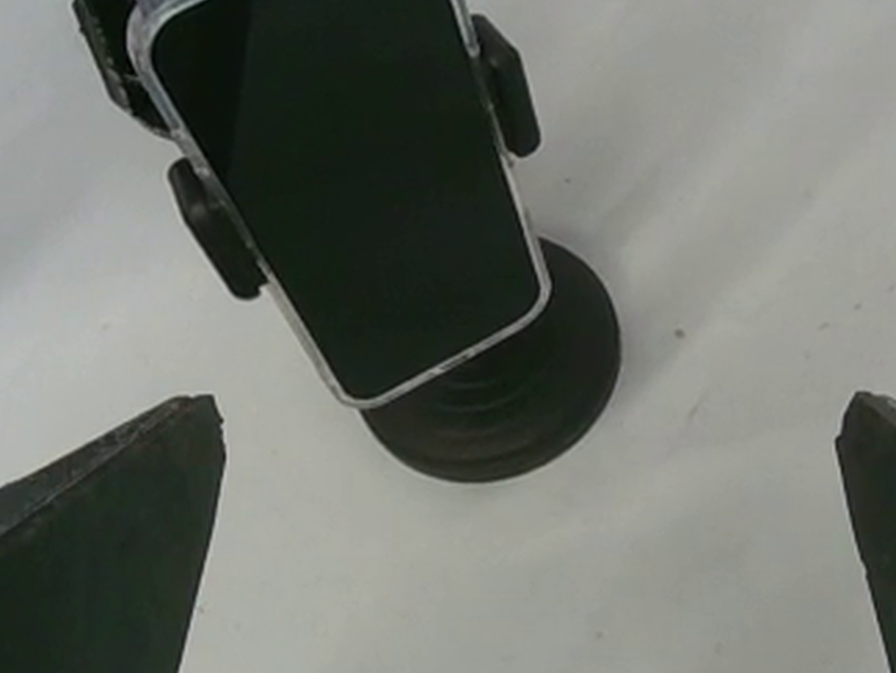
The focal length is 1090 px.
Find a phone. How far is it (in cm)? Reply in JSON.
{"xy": [307, 62], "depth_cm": 25.6}
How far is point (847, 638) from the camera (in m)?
0.361
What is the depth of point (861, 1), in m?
0.515
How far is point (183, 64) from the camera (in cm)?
24.4
